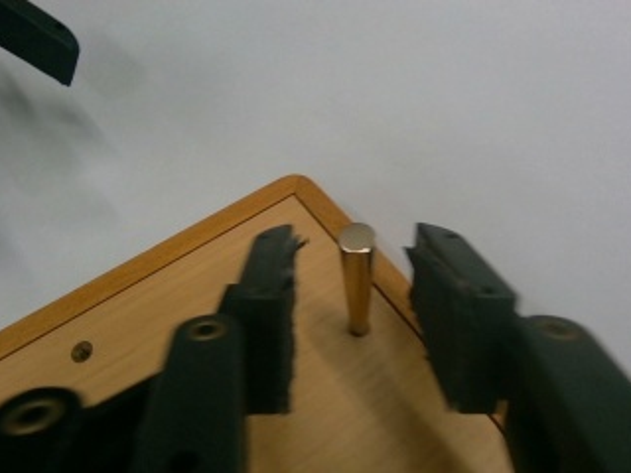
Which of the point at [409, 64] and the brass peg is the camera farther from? the point at [409, 64]
